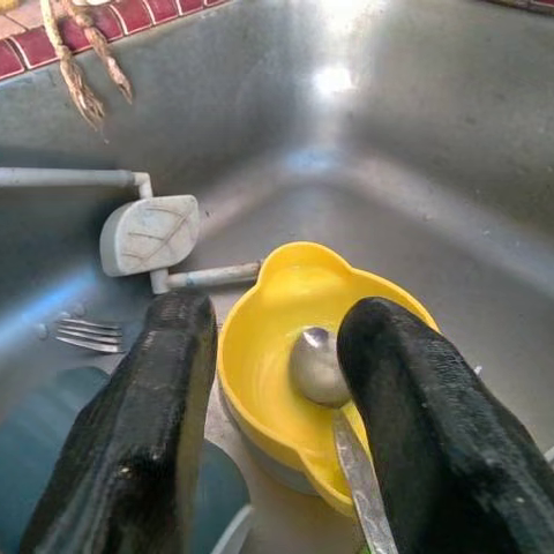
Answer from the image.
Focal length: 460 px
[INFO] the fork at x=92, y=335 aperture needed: 18 mm
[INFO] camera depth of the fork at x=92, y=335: 295 mm
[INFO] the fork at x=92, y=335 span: 44 mm
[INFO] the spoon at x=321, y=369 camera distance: 243 mm
